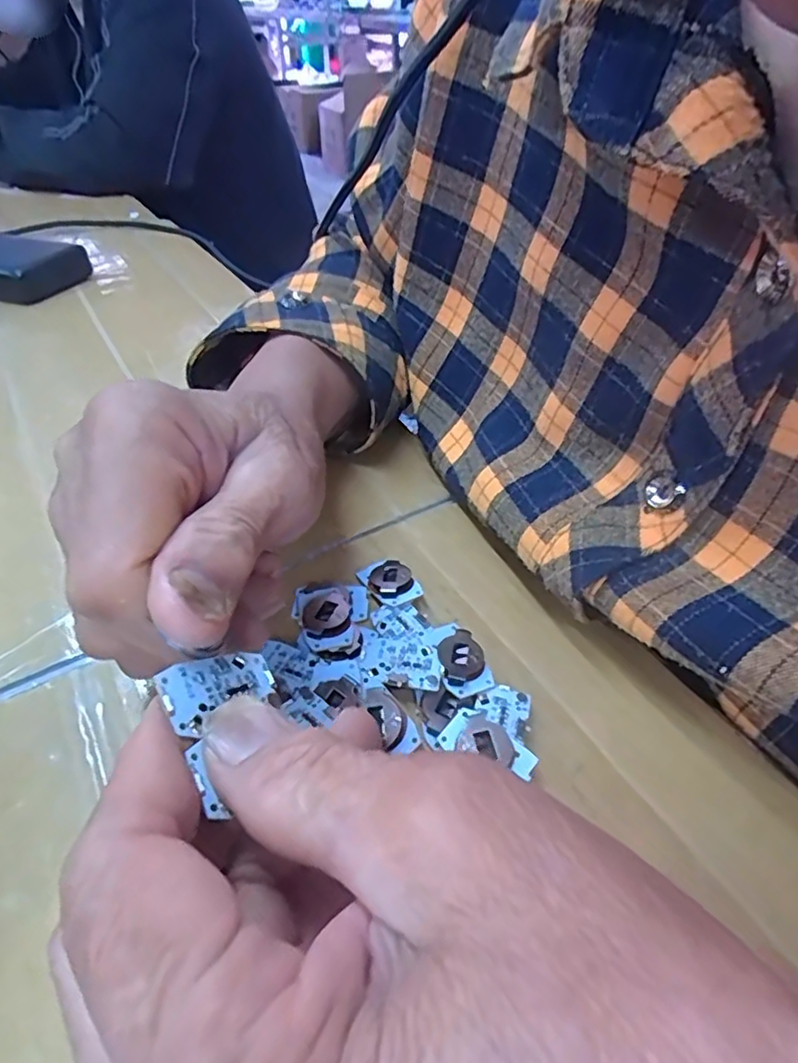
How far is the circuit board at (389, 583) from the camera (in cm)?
24.6
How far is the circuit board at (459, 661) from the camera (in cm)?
21.8
